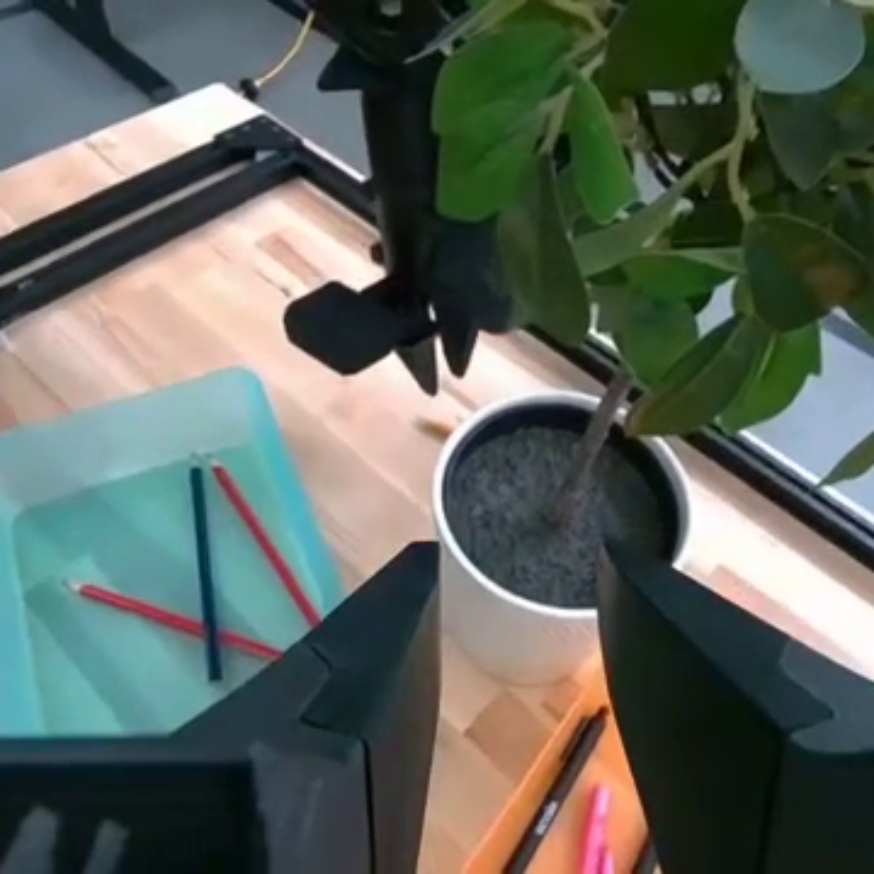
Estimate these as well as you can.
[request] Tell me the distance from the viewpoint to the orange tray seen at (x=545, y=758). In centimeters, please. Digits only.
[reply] 42.7
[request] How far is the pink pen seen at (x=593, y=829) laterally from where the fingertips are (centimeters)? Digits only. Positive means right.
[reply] +6.4
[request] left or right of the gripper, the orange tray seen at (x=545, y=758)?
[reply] right
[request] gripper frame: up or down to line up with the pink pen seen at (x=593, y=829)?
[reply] down
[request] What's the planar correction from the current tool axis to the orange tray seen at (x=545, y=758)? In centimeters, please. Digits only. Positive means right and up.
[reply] (+3.8, -25.8)
